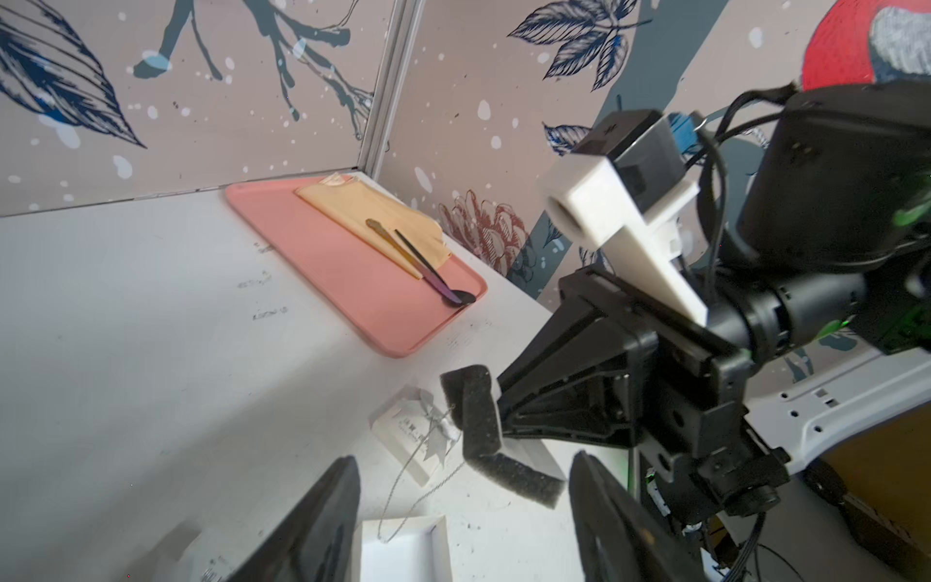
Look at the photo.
To center the gripper on the pink tray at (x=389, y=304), go left or right?
Answer: Left.
To center the gripper on the box at (x=412, y=558), go left or right?
Answer: Left.
Going 20 cm along the direction the fingers point: short of the box at (x=412, y=558) still?
Answer: No.
how far till the fingertips are even with the pink tray
Answer: Around 34.9 cm.
